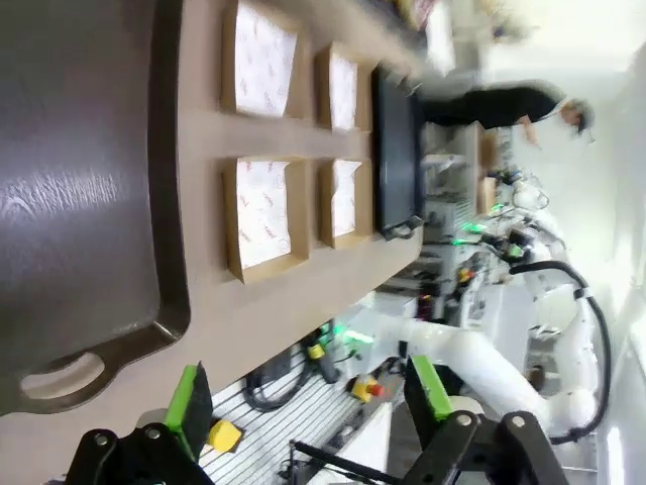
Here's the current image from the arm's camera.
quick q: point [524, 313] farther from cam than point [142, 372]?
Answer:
yes
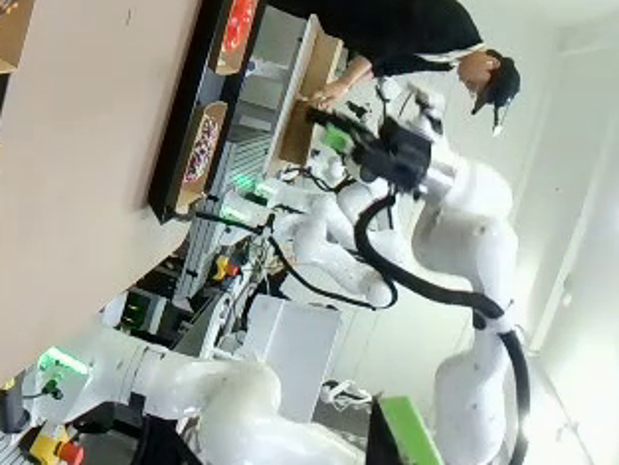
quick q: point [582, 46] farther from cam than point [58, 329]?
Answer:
yes
